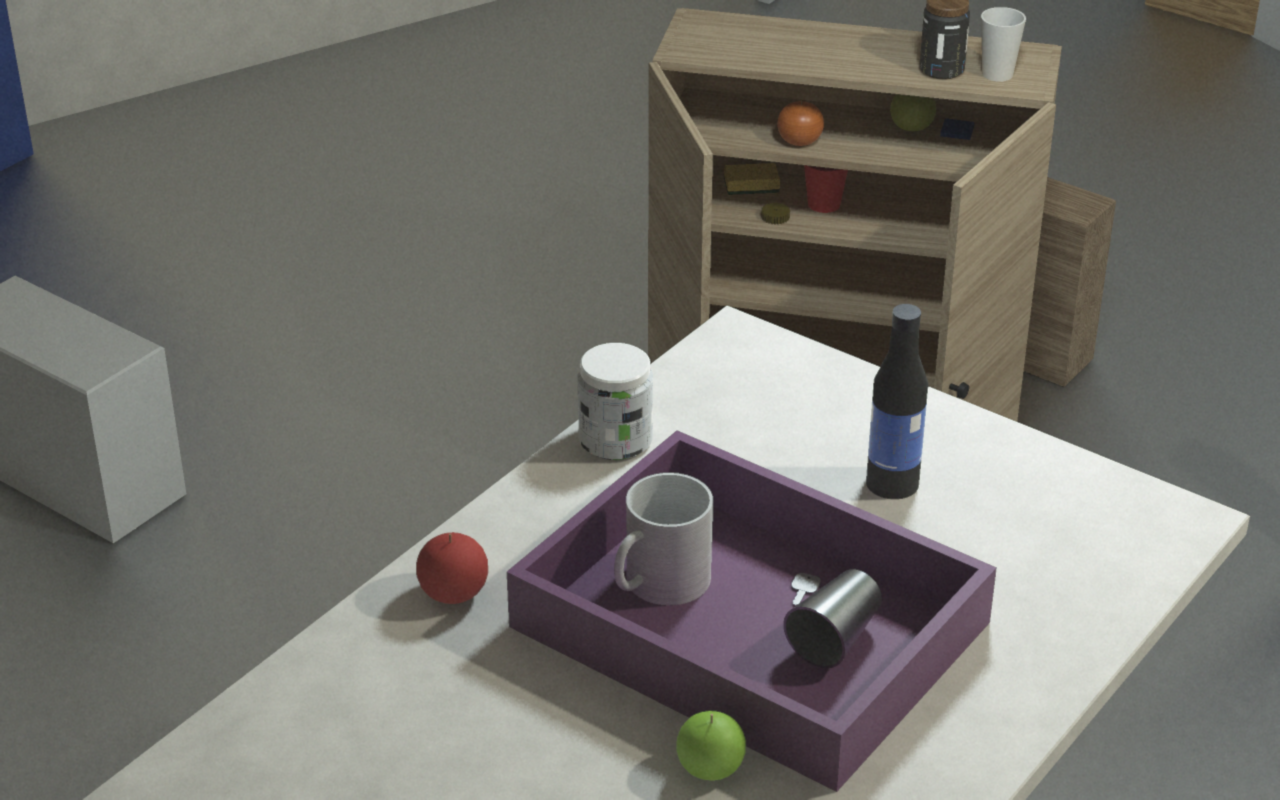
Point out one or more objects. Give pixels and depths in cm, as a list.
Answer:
- bottle (898, 412): 240.6 cm
- key (804, 586): 234.5 cm

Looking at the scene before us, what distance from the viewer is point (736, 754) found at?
209.6 centimetres

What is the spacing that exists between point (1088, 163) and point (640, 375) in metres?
2.65

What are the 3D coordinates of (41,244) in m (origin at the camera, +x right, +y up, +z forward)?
(-1.243, 0.323, 4.613)

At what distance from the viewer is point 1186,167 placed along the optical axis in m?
4.87

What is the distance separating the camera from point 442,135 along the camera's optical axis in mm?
4991

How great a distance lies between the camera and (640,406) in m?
2.50

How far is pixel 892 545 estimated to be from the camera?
2.32 m

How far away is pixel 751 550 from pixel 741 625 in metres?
0.12

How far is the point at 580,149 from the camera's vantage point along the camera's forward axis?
493.9 cm

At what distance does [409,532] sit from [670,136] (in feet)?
2.75

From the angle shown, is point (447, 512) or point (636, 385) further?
point (447, 512)

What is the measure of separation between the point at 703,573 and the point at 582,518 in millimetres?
139

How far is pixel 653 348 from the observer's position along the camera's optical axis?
3919mm

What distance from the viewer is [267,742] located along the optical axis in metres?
2.17

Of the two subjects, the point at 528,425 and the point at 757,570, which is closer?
the point at 757,570

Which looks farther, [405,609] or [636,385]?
[636,385]

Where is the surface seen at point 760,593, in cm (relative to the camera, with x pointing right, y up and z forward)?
(12.7, -20.4, 234.1)
